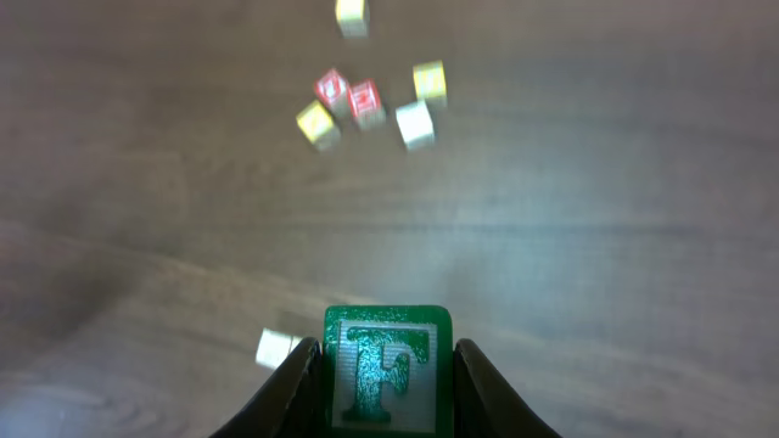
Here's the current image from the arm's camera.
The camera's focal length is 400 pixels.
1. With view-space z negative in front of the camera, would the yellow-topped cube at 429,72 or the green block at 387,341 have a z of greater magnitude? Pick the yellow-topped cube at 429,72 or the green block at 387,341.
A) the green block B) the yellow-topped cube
B) the yellow-topped cube
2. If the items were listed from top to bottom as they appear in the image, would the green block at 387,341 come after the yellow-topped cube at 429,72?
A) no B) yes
B) yes
